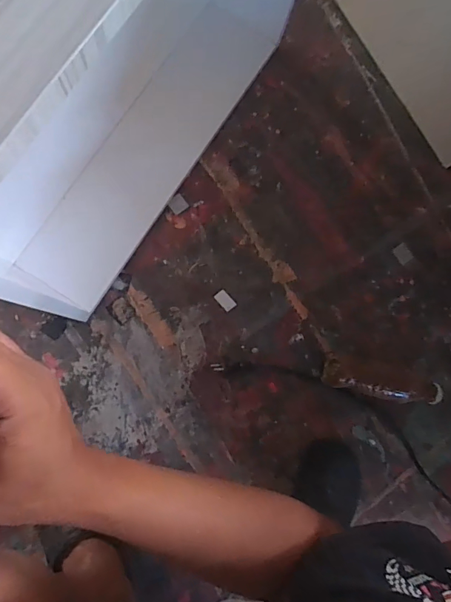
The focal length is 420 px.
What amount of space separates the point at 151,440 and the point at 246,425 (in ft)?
0.52

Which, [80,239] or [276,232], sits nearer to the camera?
[80,239]

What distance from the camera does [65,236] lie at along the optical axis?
678 millimetres

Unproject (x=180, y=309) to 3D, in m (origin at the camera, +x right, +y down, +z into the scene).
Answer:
(-0.074, 0.014, 0.705)

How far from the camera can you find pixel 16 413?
22.7cm

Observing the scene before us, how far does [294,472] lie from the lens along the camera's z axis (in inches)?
27.65

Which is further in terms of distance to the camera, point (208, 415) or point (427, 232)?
point (427, 232)

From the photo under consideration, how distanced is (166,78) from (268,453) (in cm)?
63.5

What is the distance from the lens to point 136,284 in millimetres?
700

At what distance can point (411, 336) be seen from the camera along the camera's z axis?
0.76m

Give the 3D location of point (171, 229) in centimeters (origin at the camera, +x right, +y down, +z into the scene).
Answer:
(-9.1, -12.2, 71.7)

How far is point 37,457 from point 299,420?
0.55 metres

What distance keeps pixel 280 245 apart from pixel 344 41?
0.41m

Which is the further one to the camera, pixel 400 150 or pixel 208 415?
pixel 400 150

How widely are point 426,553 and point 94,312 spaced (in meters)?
0.54

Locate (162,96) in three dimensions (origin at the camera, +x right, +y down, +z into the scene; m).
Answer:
(-0.103, -0.334, 0.692)

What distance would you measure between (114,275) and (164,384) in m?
0.20

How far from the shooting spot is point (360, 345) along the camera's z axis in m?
0.73

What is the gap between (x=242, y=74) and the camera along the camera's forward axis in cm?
71.3

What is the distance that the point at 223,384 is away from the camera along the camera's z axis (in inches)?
27.82

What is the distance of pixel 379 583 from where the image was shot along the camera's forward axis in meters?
0.31
